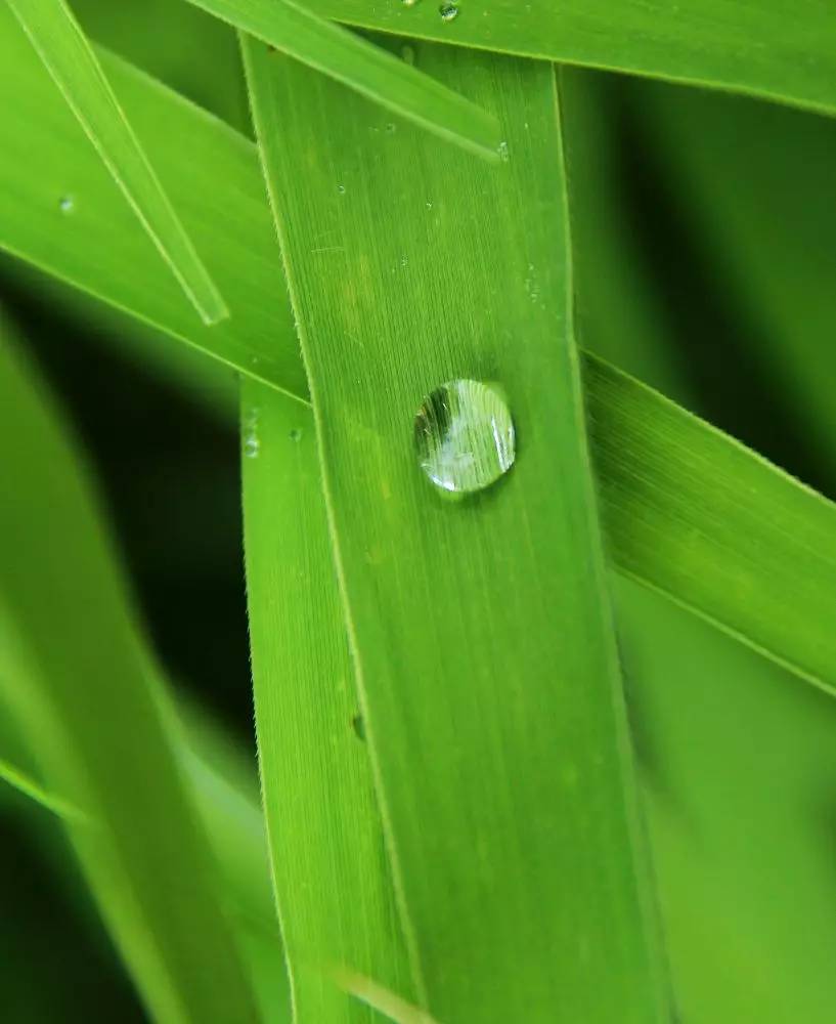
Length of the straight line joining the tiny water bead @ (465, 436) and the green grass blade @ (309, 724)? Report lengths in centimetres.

1.3

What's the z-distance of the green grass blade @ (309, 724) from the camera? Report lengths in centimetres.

5.5

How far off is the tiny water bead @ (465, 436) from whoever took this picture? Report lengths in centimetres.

4.9

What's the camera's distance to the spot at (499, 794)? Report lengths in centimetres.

5.0

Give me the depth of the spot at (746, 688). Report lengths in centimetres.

6.6

